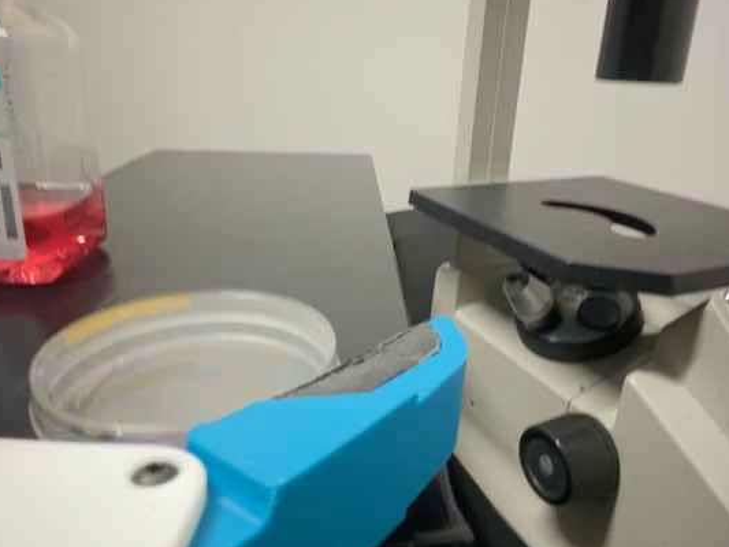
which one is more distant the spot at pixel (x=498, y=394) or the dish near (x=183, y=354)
the spot at pixel (x=498, y=394)
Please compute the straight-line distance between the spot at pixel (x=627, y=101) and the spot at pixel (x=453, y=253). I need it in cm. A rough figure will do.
82 cm
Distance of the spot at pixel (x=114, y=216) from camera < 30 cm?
no
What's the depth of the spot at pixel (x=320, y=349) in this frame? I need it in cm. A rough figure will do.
21 cm
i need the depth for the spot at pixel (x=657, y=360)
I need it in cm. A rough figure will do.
31 cm
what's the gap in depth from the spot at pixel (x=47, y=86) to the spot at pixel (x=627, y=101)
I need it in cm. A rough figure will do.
78 cm
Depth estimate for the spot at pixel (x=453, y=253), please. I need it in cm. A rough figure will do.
43 cm
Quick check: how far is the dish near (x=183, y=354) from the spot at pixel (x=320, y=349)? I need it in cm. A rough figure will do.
5 cm
